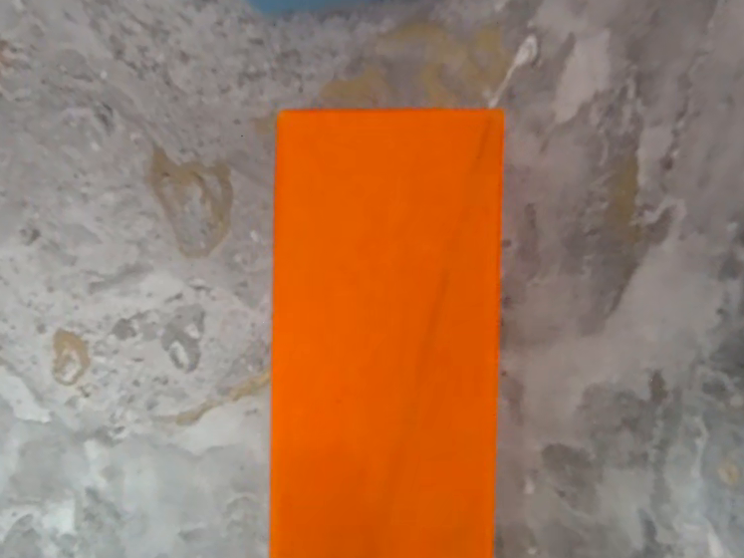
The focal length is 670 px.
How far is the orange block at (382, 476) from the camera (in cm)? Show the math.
Physical span ≈ 2.7 cm
Opposite edges: (271, 474), (494, 479)
Apparent span = sqrt((494 - 271)^2 + (479 - 474)^2) = 223 px
Distance = focal length * physical span / apparent span = 670 * 2.7 / 223 = 8.1 cm
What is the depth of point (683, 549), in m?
0.10
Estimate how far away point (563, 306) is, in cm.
9.8
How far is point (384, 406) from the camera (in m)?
0.08
